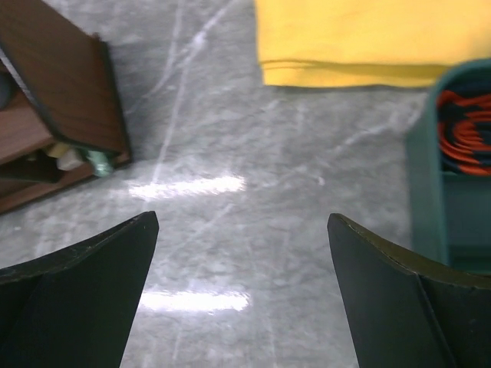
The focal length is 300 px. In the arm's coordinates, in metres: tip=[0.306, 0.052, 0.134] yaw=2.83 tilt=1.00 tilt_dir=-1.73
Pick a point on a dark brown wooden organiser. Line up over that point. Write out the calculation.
Dark brown wooden organiser: at (65, 100)
Going straight down, the gripper lands at: (279, 217)
Error right in the image ≈ -0.163 m
Error up in the image ≈ 0.096 m
Image right, in the arm's axes = (cos(yaw), sin(yaw)) = (cos(2.83), sin(2.83)) = (-0.952, 0.307)
Image up, in the arm's axes = (-sin(yaw), cos(yaw)) = (-0.307, -0.952)
Move = error right × image right + error up × image up = -0.163 × (-0.952, 0.307) + 0.096 × (-0.307, -0.952) = (0.126, -0.141) m
Target = tip + move = (0.306, 0.052) + (0.126, -0.141) = (0.432, -0.089) m
Length of the move = √(0.126² + (-0.141)²) = 0.189 m
Lined up before the move (within 0.02 m)? 0.189 ≥ 0.02, so no
